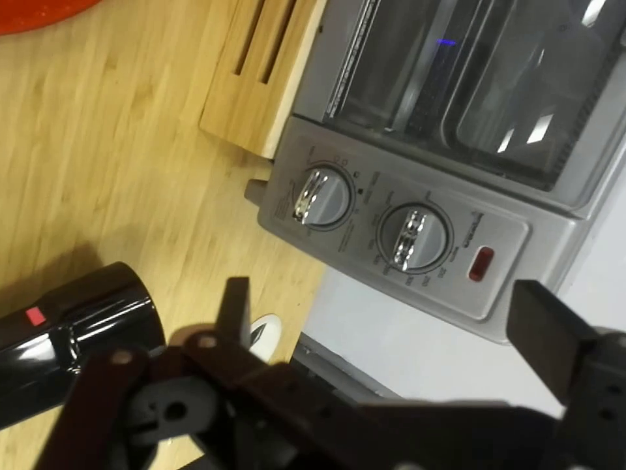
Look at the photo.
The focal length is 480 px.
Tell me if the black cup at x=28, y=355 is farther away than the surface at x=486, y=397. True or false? false
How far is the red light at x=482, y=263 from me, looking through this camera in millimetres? 275 millimeters
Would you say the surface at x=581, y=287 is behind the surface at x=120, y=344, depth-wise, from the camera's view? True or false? true
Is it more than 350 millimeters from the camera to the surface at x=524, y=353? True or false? false
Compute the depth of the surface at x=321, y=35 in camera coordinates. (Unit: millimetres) 301 millimeters
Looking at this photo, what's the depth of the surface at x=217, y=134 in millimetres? 339 millimeters
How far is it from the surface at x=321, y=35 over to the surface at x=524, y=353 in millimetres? 228 millimeters
